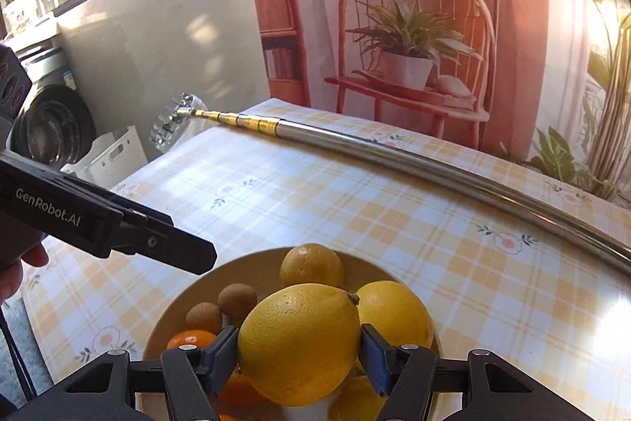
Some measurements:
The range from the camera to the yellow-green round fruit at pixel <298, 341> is 4.4 in.
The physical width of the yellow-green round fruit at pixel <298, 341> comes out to 1.8 in.
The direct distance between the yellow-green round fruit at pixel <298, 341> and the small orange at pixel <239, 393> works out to 3.9 in.
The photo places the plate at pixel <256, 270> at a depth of 10.3 in.
